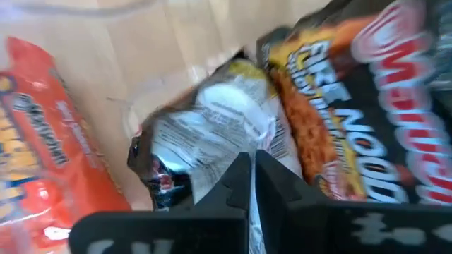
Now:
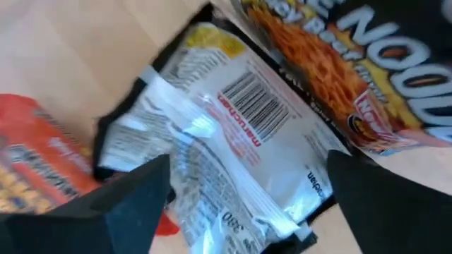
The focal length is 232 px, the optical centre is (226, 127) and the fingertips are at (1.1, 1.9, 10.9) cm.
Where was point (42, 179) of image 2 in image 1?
[35, 135]
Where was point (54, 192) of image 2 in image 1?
[43, 150]
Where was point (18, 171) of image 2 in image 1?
[14, 119]
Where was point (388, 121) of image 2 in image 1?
[344, 186]
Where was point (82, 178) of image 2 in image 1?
[73, 147]
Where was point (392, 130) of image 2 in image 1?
[344, 193]
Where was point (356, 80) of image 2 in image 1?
[332, 150]
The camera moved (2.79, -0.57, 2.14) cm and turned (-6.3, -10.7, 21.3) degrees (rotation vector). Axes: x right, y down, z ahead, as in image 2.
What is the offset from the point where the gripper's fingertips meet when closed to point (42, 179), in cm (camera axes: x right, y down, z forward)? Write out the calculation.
Same point in image 1: (35, 135)
Lens distortion: small
Corrected for the turn = (35, 135) rotated by (6.3, 10.7, -21.3) degrees = (109, 163)
Parallax in x = 109 - 42 = 67 px
Pixels from centre = 109 - 226 = -117 px
Depth = (focal length * move right - pixels from centre * move ahead) / parallax = (232 * 2.79 - (-117) * 2.14) / 67 = (647.28 - (-250.38)) / 67 = 897.66 / 67 = 13.4 cm
Right of the camera ≈ -10.8 cm
Down from the camera ≈ 3.0 cm
Offset = (right, down, depth) - fingertips = (-10.8, 3.0, 13.4) - (1.1, 1.9, 10.9) = (-11.9, 1.1, 2.5) cm
Between the fingers? no
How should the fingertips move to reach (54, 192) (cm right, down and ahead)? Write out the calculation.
Same point in image 1: (43, 150)
Lens distortion: small
Corrected for the turn = (43, 150) rotated by (6.3, 10.7, -21.3) degrees = (120, 173)
Parallax in x = 120 - 54 = 66 px
Pixels from centre = 120 - 226 = -106 px
Depth = (focal length * move right - pixels from centre * move ahead) / parallax = (232 * 2.79 - (-106) * 2.14) / 66 = (647.28 - (-226.84)) / 66 = 874.12 / 66 = 13.2 cm
Right of the camera ≈ -10.0 cm
Down from the camera ≈ 3.7 cm
Offset = (right, down, depth) - fingertips = (-10.0, 3.7, 13.2) - (1.1, 1.9, 10.9) = (-11.1, 1.8, 2.3) cm
Between the fingers? no
